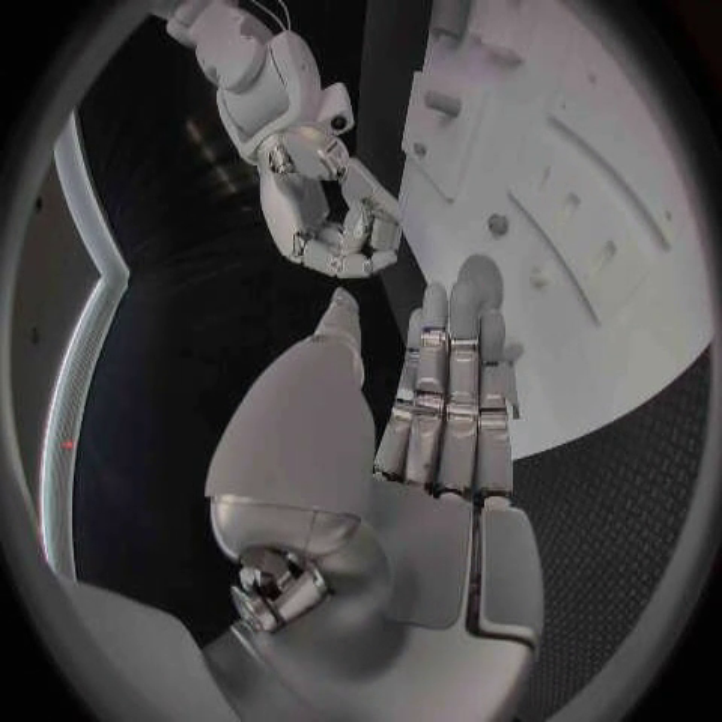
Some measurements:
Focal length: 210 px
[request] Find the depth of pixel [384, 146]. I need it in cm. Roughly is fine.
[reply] About 32 cm from the camera.
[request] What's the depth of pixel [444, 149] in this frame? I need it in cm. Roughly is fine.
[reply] About 18 cm from the camera.
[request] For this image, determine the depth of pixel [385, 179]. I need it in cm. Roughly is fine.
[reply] It's roughly 35 cm from the lens.
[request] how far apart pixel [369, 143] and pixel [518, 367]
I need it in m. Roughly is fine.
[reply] The distance is about 0.50 m.
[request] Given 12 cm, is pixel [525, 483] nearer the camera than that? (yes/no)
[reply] no
